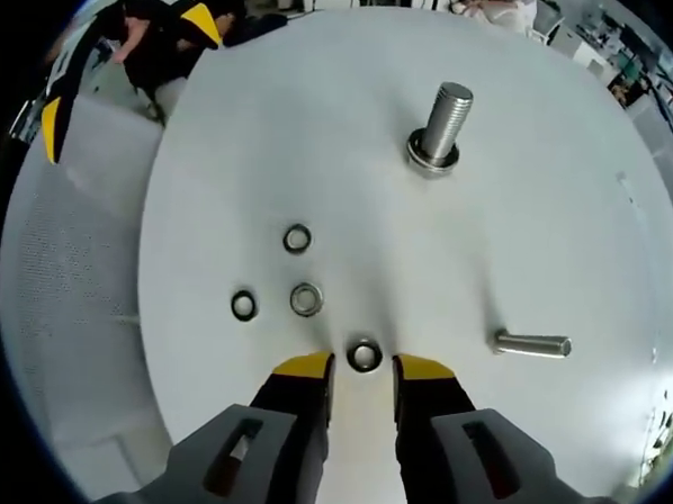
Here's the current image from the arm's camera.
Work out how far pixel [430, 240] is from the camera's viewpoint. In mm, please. 136
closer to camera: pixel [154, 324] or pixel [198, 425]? pixel [198, 425]
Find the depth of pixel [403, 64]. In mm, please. 191
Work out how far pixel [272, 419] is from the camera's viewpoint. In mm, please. 54
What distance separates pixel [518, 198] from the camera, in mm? 139
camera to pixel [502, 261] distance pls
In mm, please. 128
